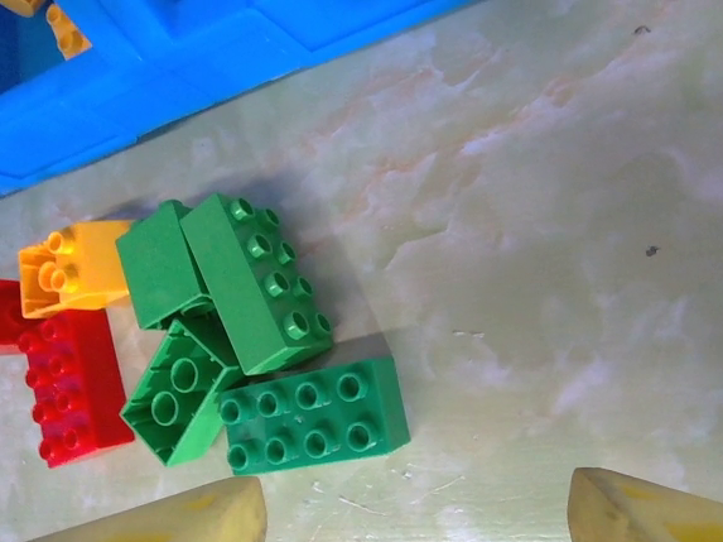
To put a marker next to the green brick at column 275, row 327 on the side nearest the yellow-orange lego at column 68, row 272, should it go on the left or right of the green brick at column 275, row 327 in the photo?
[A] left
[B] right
[A]

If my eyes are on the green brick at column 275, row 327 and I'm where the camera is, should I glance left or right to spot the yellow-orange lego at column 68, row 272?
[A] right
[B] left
[B]

